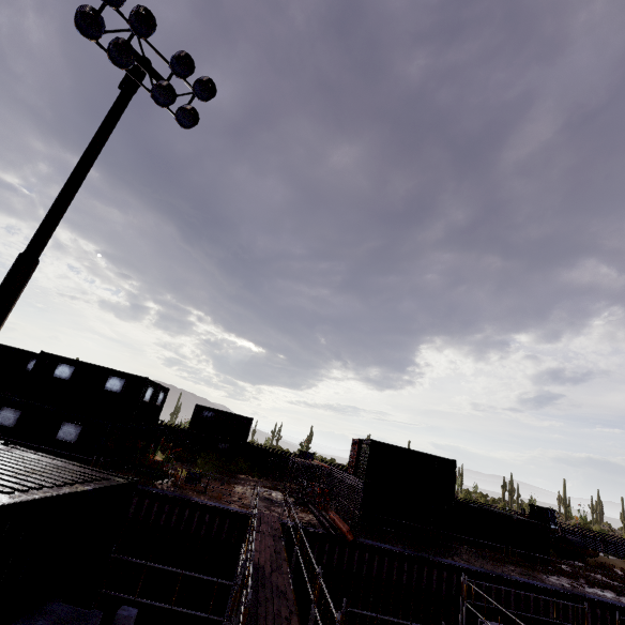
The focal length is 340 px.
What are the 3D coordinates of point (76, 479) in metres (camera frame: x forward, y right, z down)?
(4.41, -3.12, 2.22)

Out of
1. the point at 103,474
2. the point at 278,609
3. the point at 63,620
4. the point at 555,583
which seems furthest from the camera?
the point at 555,583

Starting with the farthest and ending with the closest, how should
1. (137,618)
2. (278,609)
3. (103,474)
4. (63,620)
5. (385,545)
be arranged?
(385,545) > (137,618) > (278,609) > (103,474) > (63,620)

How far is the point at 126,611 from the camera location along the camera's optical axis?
39.6ft

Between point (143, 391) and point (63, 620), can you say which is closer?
point (63, 620)

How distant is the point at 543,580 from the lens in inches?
743

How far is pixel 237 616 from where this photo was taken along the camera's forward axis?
22.3 ft

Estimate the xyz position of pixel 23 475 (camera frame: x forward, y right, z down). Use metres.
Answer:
(4.05, -3.53, 1.99)

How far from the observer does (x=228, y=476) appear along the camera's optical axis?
28.7 meters

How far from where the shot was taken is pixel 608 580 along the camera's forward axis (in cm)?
2182

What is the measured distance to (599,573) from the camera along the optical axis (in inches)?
931

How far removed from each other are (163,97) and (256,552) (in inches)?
545

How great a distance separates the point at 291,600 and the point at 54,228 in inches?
405

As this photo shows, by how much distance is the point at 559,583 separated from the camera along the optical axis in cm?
1914

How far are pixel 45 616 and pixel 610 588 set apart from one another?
29.6 m

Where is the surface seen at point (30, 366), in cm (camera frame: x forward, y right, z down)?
(2061, -1742, 337)

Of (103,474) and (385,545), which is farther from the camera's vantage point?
(385,545)

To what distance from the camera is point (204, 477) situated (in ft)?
81.7

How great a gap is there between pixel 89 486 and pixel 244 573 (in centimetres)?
817

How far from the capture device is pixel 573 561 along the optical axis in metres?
25.2

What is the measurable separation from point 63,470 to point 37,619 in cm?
185

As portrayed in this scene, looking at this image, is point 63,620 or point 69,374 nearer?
point 63,620

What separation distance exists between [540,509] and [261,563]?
27.0 metres
